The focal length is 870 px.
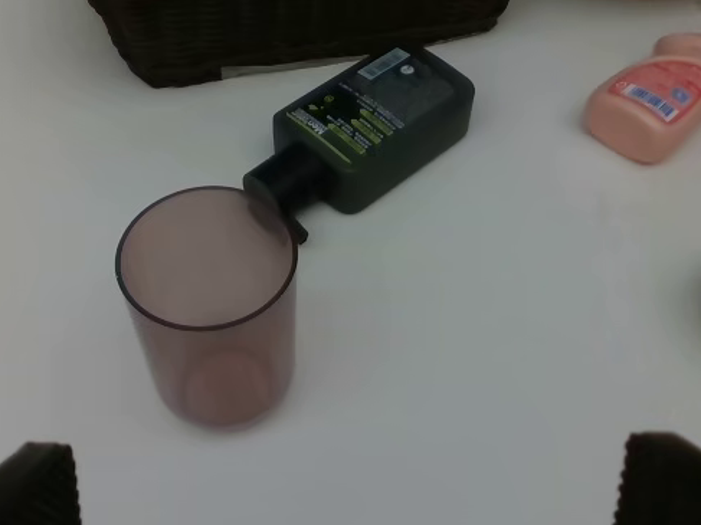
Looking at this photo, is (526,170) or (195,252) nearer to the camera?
(195,252)

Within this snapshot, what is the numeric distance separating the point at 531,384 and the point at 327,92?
0.19 m

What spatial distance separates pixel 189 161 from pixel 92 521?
210 mm

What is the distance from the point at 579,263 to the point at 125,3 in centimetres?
27.4

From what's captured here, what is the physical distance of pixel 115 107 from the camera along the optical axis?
51.9 cm

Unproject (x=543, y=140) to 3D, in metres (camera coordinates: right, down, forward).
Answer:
(0.112, -0.071, 0.513)

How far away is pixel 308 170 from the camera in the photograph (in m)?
0.45

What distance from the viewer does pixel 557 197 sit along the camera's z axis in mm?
485

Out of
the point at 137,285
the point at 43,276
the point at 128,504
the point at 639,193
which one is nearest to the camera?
the point at 137,285

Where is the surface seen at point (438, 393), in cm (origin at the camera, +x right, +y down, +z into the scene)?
(4.1, 6.1, 40.7)

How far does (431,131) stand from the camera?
1.546 ft

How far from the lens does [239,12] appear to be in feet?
1.60

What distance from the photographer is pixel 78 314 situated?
1.405 feet

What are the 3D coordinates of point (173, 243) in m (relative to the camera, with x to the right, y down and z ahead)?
(-0.073, -0.008, 0.359)

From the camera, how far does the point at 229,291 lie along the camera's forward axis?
1.265 feet

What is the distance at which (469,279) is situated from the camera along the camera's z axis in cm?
44.9

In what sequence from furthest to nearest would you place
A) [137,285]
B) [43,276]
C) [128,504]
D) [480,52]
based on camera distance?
1. [480,52]
2. [43,276]
3. [128,504]
4. [137,285]

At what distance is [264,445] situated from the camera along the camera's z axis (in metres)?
0.39

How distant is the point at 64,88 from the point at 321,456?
0.943 feet

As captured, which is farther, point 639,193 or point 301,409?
point 639,193

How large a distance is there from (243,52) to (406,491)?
279 millimetres

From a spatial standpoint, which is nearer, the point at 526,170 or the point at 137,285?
the point at 137,285

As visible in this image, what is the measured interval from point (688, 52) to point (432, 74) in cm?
15.1
